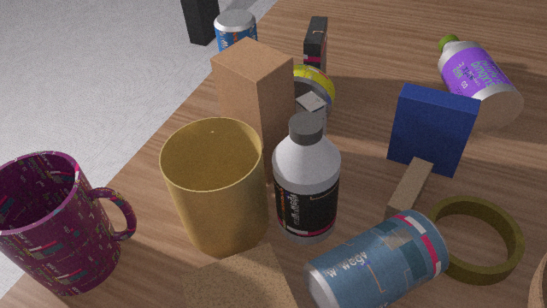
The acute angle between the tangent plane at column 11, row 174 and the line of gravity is 0 deg.
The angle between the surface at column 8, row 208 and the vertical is 1 deg.
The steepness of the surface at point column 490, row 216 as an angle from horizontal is 90 deg.
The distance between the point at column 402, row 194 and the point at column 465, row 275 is 10 cm.
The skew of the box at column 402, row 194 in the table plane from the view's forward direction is 37 deg.
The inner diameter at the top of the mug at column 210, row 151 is 9 cm.
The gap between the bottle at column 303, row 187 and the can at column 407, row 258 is 3 cm.
